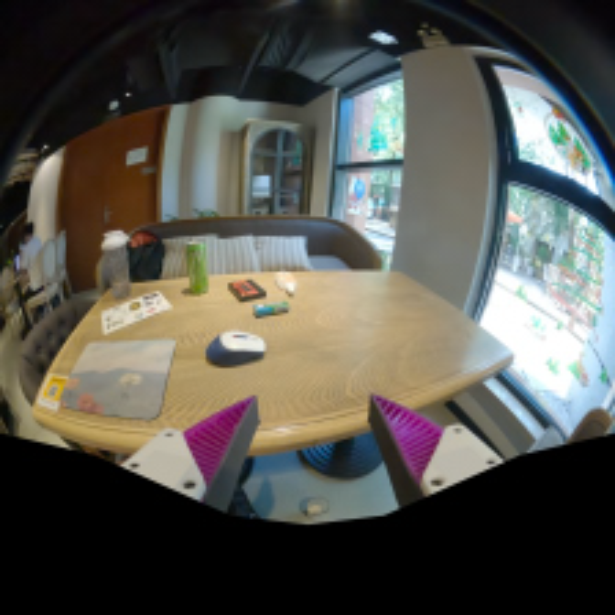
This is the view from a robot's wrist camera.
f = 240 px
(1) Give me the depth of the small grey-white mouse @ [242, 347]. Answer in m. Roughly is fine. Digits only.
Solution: 0.41
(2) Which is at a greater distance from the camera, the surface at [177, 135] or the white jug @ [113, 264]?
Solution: surface at [177, 135]
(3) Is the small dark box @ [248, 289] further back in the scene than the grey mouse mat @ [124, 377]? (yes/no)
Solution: Yes
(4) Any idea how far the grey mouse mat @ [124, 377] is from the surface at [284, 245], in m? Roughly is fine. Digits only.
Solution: 1.34
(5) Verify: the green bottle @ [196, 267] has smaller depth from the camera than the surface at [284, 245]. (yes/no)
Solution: Yes
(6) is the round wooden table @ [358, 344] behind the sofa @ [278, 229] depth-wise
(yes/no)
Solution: No
